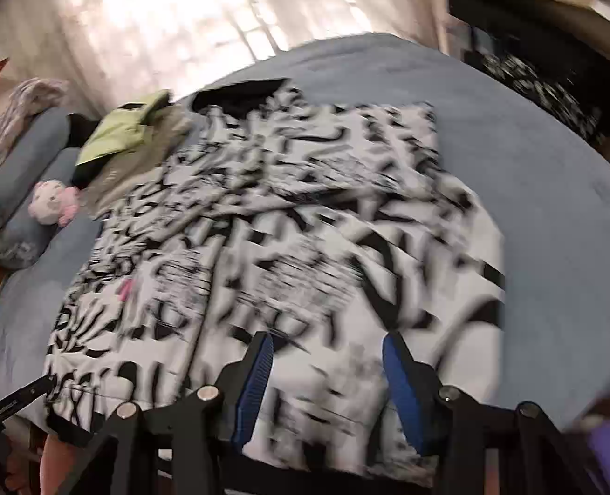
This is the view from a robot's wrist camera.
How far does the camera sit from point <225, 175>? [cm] It's 41.9 cm away.
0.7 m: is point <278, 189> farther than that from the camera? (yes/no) no
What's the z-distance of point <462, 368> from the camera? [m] Somewhere near 0.123 m.
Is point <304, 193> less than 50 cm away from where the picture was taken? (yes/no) yes
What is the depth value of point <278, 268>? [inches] Maybe 10.5 in.
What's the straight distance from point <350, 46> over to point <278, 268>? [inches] About 39.2 in, straight-line.
